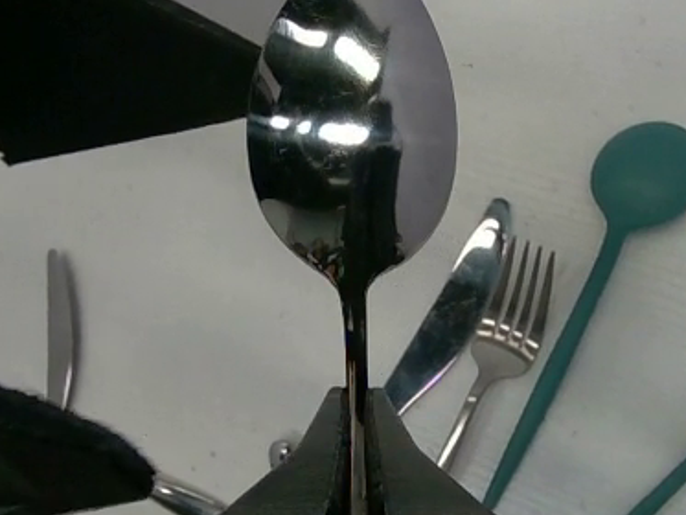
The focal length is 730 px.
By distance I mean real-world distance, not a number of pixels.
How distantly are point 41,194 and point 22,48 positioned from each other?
1.092ft

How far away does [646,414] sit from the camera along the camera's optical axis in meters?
0.27

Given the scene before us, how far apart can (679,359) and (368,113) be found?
0.20 meters

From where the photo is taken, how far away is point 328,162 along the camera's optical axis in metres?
0.12

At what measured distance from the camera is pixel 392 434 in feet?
0.36

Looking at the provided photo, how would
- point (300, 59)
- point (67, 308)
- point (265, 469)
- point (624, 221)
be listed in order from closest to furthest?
point (300, 59) → point (624, 221) → point (265, 469) → point (67, 308)

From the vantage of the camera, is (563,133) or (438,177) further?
(563,133)

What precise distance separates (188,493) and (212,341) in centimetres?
8.0

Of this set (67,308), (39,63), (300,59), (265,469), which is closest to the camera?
(300,59)

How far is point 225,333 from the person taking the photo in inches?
14.78

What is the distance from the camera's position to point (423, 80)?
124 mm

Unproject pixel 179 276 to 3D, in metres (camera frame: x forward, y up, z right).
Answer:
(0.398, -0.011, -0.089)

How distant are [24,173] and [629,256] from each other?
1.251 feet

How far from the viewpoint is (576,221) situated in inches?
11.53

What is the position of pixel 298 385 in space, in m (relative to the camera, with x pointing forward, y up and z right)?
(0.348, -0.062, -0.021)

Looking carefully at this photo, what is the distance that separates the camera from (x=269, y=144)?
0.12 meters

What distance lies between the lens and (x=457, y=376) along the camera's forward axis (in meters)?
0.31

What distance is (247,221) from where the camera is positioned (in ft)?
1.25

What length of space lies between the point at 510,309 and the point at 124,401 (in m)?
0.23

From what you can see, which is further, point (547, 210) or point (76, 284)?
point (76, 284)

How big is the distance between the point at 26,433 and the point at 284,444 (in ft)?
0.86

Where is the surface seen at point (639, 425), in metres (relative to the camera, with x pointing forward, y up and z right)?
(0.267, -0.064, 0.113)

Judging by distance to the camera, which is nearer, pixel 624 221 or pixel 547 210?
pixel 624 221
